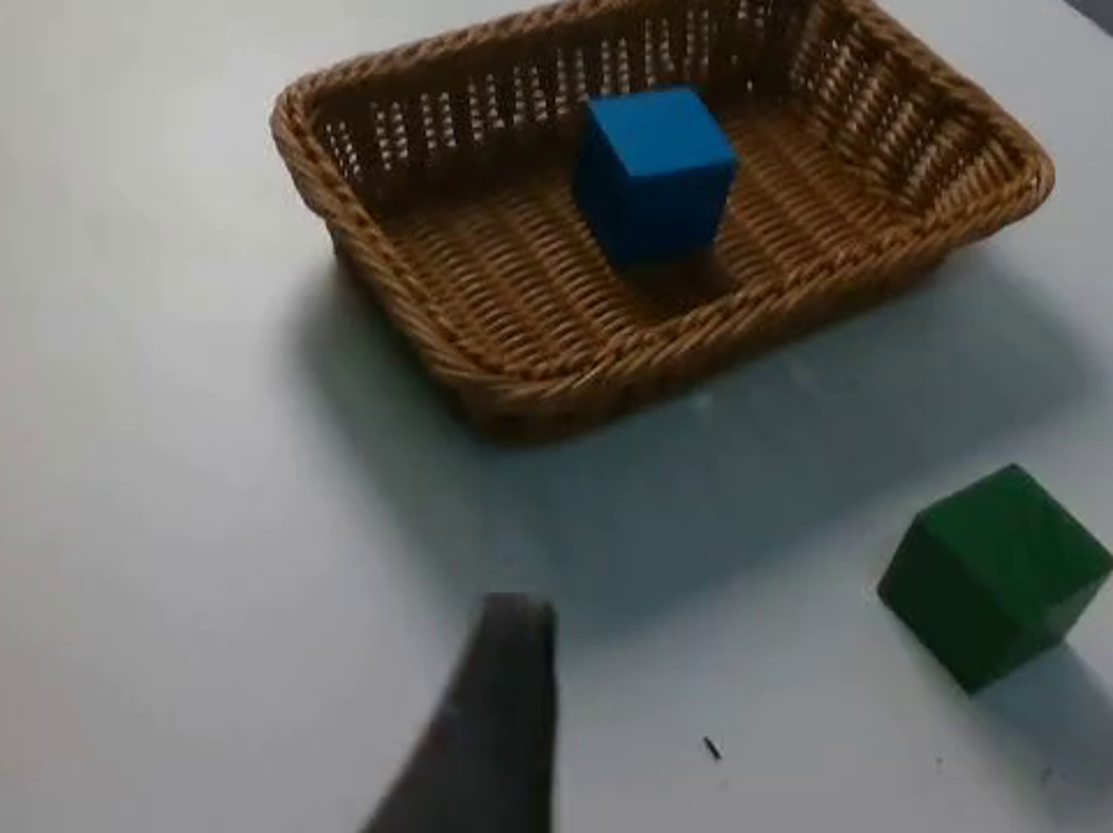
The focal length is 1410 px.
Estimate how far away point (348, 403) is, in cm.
55.7
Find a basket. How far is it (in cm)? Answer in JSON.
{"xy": [440, 334], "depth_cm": 49.4}
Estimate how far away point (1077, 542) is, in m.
0.481
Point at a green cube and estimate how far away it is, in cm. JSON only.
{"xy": [996, 572], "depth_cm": 46.9}
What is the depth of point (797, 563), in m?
0.527
